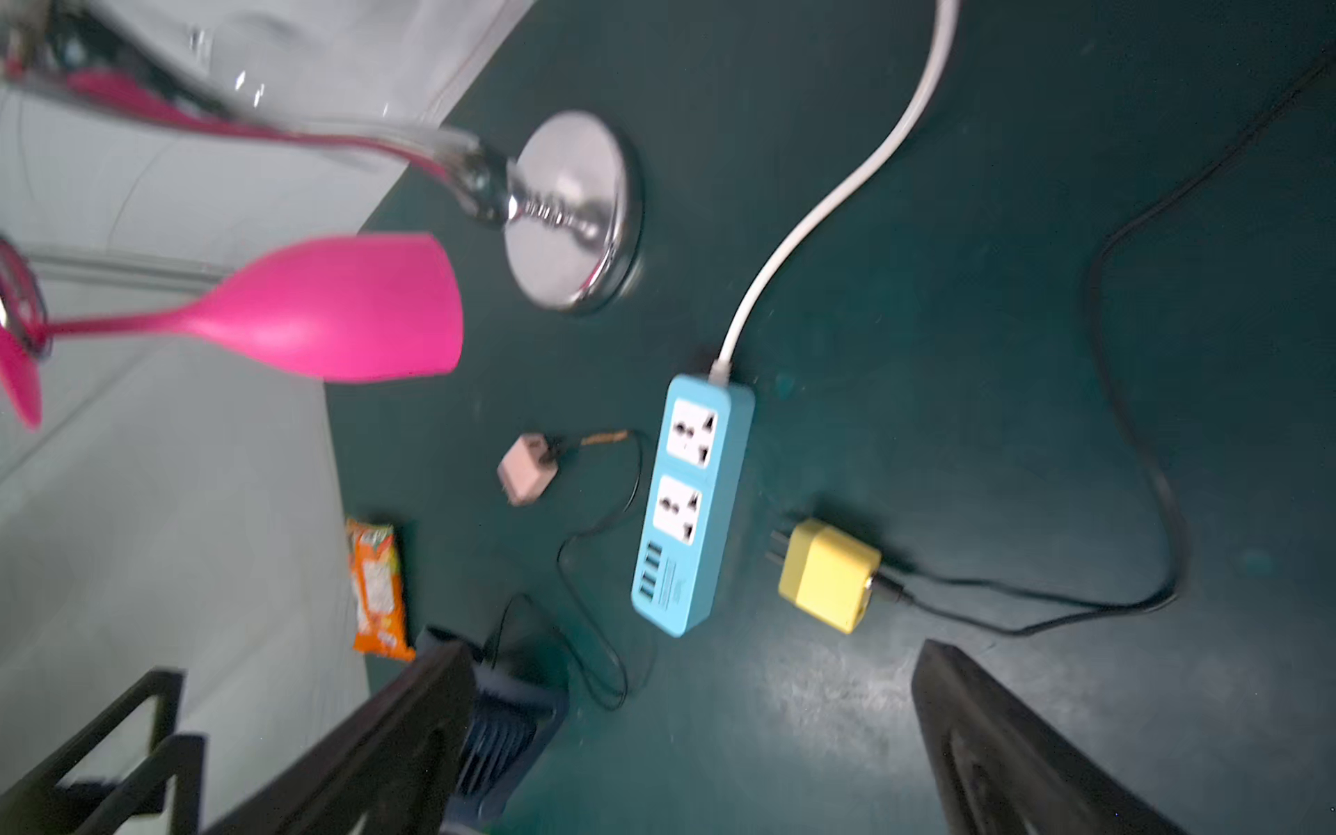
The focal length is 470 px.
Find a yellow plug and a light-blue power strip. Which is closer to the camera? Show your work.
Yellow plug: pixel (832, 566), depth ≈ 25.7 cm
Light-blue power strip: pixel (707, 412), depth ≈ 29.5 cm
Comparison: 25.7 < 29.5
Closer to the camera: yellow plug
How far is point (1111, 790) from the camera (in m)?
0.061
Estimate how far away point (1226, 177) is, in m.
0.188
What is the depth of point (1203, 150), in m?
0.191
